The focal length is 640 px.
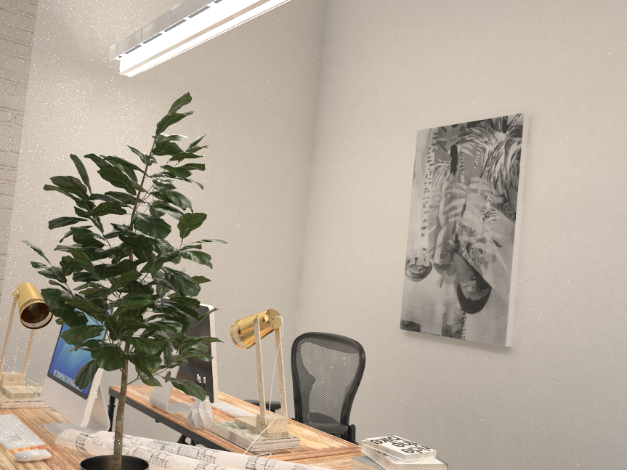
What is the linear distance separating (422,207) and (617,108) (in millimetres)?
1172

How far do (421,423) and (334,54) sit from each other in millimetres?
2625

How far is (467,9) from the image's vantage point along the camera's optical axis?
3721 mm

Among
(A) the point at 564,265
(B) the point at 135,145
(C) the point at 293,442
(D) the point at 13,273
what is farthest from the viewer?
(B) the point at 135,145

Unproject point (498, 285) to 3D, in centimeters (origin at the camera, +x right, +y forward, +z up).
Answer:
(94, 327, -26)

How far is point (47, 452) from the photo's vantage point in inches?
78.6

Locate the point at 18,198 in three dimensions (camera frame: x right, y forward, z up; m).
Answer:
(-1.60, 3.49, 0.20)

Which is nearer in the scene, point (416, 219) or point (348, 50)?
point (416, 219)

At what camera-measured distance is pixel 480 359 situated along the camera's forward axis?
3357 millimetres

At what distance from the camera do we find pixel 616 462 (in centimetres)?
275

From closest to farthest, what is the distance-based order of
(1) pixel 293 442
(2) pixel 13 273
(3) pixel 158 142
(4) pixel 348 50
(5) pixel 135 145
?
(3) pixel 158 142
(1) pixel 293 442
(2) pixel 13 273
(5) pixel 135 145
(4) pixel 348 50

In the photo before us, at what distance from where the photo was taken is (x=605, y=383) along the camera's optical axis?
2829 millimetres

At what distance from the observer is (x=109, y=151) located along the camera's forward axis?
3.80 metres

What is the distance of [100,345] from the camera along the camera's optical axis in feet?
4.69

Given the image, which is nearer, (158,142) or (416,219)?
(158,142)

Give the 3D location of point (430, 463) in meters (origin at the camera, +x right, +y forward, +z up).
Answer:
(0.38, 2.06, -0.73)

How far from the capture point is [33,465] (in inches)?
75.7

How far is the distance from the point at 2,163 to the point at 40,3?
3.00 ft

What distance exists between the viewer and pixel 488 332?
3.28 meters

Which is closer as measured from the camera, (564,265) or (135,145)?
(564,265)

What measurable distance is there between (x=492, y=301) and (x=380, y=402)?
1039 millimetres

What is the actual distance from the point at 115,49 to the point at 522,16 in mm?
2146

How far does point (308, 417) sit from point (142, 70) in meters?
2.06
